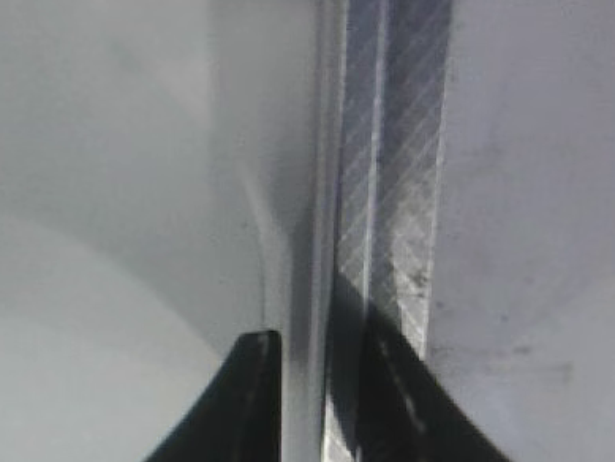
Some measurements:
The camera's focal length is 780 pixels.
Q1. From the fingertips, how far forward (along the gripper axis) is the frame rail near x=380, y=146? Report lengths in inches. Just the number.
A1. 0.3

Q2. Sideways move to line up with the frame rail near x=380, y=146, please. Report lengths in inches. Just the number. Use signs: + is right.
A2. 0.3

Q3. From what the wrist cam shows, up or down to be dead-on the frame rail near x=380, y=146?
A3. up

